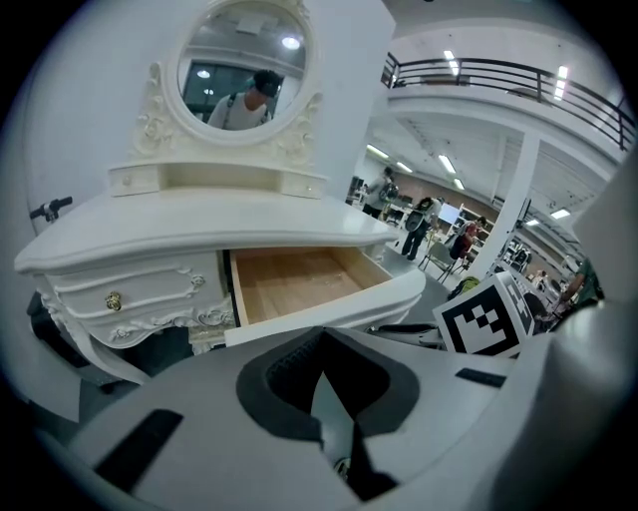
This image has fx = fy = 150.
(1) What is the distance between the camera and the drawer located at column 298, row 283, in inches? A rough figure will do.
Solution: 14 in, roughly.
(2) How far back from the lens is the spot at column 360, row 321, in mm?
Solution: I'd estimate 188 mm.
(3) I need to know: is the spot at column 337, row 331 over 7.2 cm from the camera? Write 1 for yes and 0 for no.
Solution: 1
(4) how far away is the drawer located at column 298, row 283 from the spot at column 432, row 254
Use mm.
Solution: Roughly 2794 mm in a straight line.
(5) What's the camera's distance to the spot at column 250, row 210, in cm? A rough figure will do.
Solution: Its depth is about 30 cm.
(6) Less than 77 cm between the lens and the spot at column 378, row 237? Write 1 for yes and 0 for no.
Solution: 1
